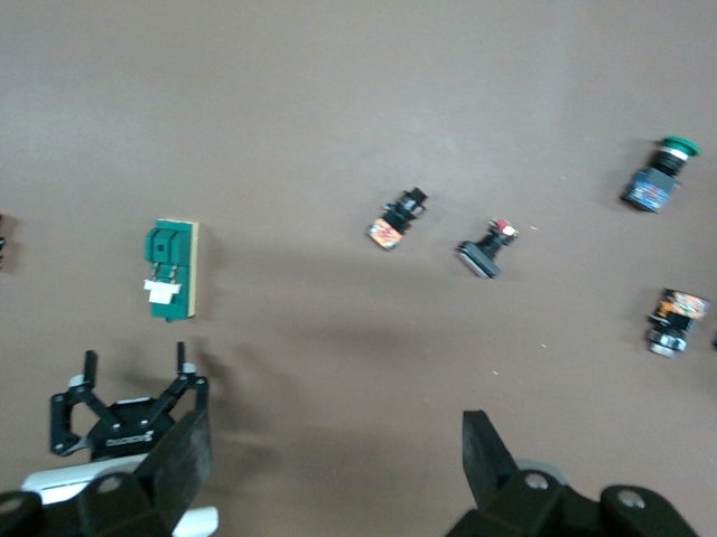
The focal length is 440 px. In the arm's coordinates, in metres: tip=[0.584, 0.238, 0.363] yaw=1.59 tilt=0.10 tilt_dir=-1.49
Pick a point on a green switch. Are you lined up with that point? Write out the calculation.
Green switch: pixel (170, 243)
Where the gripper would land: (378, 281)
Offset right in the image ≈ -0.239 m
Offset up in the image ≈ 0.051 m
Image right, in the arm's axes = (cos(yaw), sin(yaw)) = (cos(1.59), sin(1.59)) = (-0.019, 1.000)
Image up, in the arm's axes = (-sin(yaw), cos(yaw)) = (-1.000, -0.019)
Move = offset right * image right + offset up * image up = -0.239 * (-0.019, 1.000) + 0.051 * (-1.000, -0.019) = (-0.046, -0.240) m
Goal = tip + move = (0.584, 0.238) + (-0.046, -0.240) = (0.538, -0.002) m
Distance to move = sqrt((-0.046)^2 + (-0.240)^2) = 0.244 m
Lined up (within 0.02 m)? 0.244 >= 0.02, so no
